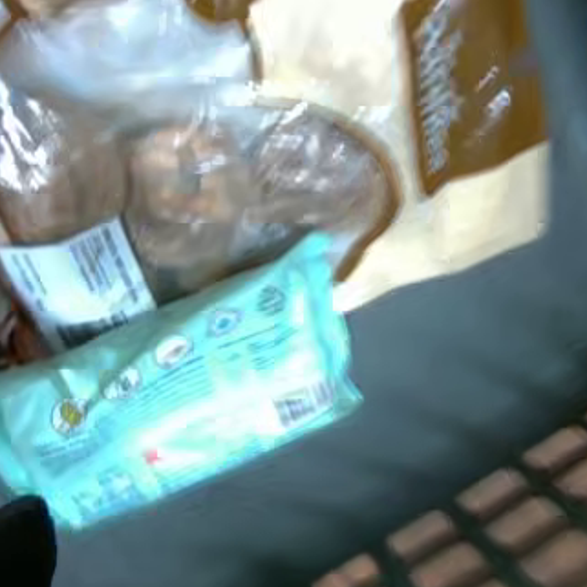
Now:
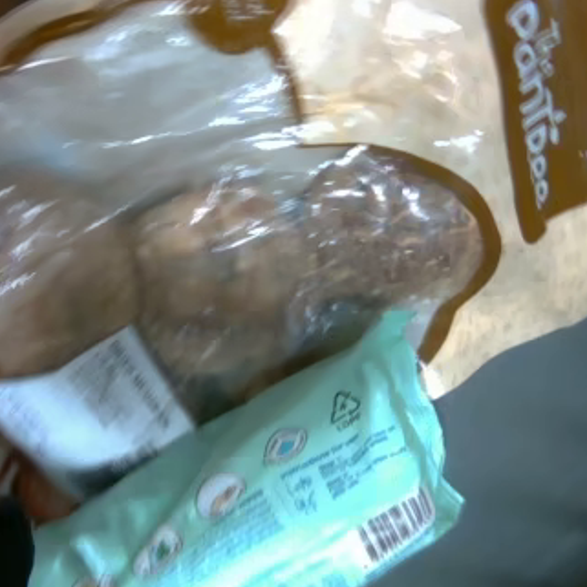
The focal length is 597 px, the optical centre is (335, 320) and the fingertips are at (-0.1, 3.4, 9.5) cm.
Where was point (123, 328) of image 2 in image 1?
[113, 218]
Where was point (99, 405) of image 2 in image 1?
[89, 273]
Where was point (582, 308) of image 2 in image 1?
[464, 258]
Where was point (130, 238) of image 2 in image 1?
[126, 151]
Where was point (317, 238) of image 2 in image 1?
[263, 171]
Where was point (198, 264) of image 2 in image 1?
[173, 178]
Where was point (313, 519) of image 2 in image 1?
[240, 385]
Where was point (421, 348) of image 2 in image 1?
[337, 271]
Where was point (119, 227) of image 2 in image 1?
[119, 142]
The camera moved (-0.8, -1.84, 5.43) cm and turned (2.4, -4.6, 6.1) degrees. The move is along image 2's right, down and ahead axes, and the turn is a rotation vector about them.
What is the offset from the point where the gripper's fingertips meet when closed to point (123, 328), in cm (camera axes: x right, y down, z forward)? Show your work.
Match in image 1: (113, 218)
Lens distortion: small
Without the rotation = (113, 218) rotated by (-2.4, 4.6, -6.1) degrees = (159, 267)
Disparity in y = 267 - 328 = -61 px
Pixels from centre = 267 - 320 = -53 px
Depth = (focal length · move down - pixels from centre · move ahead) / disparity = (597 · (-1.84) - (-53) · 5.43) / (-61) = (-1098.48 - (-287.79)) / (-61) = -810.69 / (-61) = 13.3 cm
Right of the camera = (x - centre x) · depth / focal length = (123 - 335) · 13.3 / 597 = -4.7 cm
Down from the camera = (y - centre y) · depth / focal length = (328 - 320) · 13.3 / 597 = 0.2 cm
Offset = (right, down, depth) - fingertips = (-4.7, 0.2, 13.3) - (-0.1, 3.4, 9.5) = (-4.6, -3.2, 3.8) cm
Between the fingers? no
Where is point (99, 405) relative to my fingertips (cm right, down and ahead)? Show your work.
Match in image 1: (89, 273)
Lens distortion: small
Without the rotation = (89, 273) rotated by (-2.4, 4.6, -6.1) degrees = (141, 322)
Disparity in y = 322 - 405 = -83 px
Pixels from centre = 322 - 320 = 2 px
Depth = (focal length · move down - pixels from centre · move ahead) / disparity = (597 · (-1.84) - 2 · 5.43) / (-83) = (-1098.48 - 10.86) / (-83) = -1109.34 / (-83) = 13.4 cm
Right of the camera = (x - centre x) · depth / focal length = (99 - 335) · 13.4 / 597 = -5.3 cm
Down from the camera = (y - centre y) · depth / focal length = (405 - 320) · 13.4 / 597 = 1.9 cm
Offset = (right, down, depth) - fingertips = (-5.3, 1.9, 13.4) - (-0.1, 3.4, 9.5) = (-5.2, -1.5, 3.9) cm
Between the fingers? no
